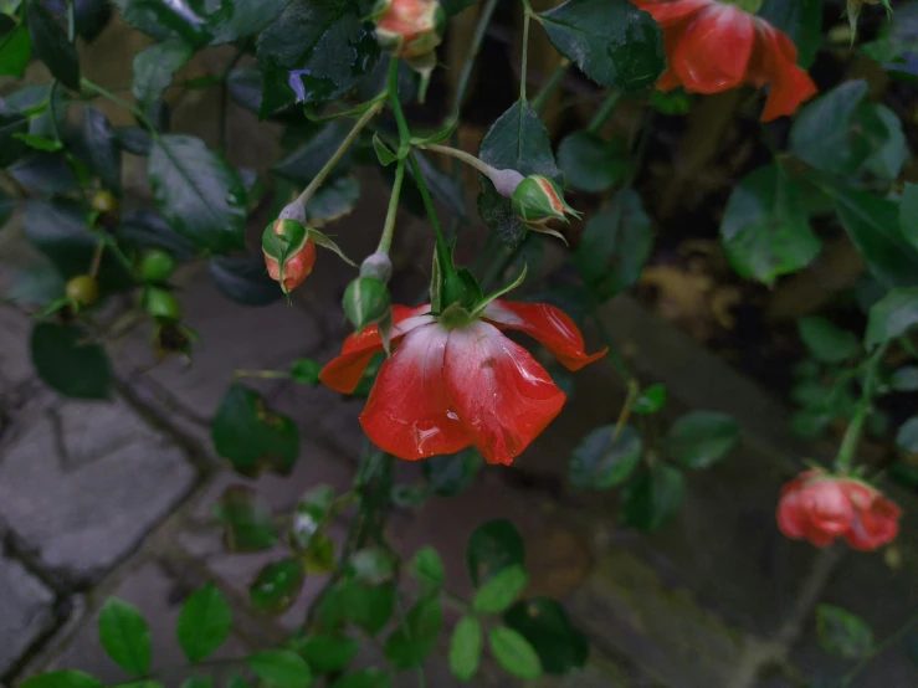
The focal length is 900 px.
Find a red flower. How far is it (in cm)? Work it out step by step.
Pixel: (461, 380)
Opposite edges: (324, 383), (603, 353)
Span in the image = sqrt((603 - 324)^2 + (383 - 353)^2) = 281 px
Real span: about 6.3 cm
Distance = focal length * real span / span in the image = 900 * 6.3 / 281 = 20.2 cm
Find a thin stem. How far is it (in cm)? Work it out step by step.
Pixel: (338, 154)
Opposite edges: (299, 203), (379, 102)
Span in the image = sqrt((379 - 299)^2 + (203 - 102)^2) = 129 px
Real span: about 2.7 cm
Distance = focal length * real span / span in the image = 900 * 2.7 / 129 = 18.8 cm
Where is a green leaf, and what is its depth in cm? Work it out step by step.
Pixel: (767, 226)
Opposite edges: (760, 168), (773, 282)
Span in the image = sqrt((773 - 760)^2 + (282 - 168)^2) = 115 px
Real span: about 3.8 cm
Distance = focal length * real span / span in the image = 900 * 3.8 / 115 = 29.7 cm
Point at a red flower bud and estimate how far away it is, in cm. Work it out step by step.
Pixel: (836, 511)
Opposite edges: (779, 501), (897, 523)
Span in the image = sqrt((897 - 779)^2 + (523 - 501)^2) = 120 px
Real span: about 4.2 cm
Distance = focal length * real span / span in the image = 900 * 4.2 / 120 = 31.5 cm
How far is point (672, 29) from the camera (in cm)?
23.8
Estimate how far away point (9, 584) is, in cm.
45.0
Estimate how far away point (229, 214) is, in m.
0.251
